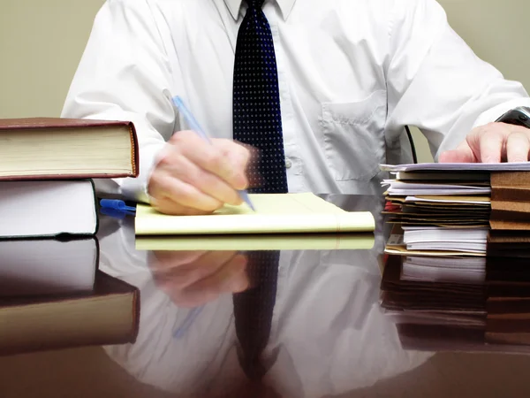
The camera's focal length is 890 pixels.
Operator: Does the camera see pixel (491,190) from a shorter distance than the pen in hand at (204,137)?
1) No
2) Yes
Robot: 2
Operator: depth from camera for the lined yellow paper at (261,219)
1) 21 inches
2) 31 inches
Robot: 2
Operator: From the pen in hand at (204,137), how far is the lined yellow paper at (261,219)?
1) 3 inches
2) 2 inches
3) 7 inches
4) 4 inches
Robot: 4
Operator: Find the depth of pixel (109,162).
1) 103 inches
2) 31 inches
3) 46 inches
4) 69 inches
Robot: 2
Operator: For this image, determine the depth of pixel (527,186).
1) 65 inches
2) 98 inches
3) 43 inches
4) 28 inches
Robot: 4
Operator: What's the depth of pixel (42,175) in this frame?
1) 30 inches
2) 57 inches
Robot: 1
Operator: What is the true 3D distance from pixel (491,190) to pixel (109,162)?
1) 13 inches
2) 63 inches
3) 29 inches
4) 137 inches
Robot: 1
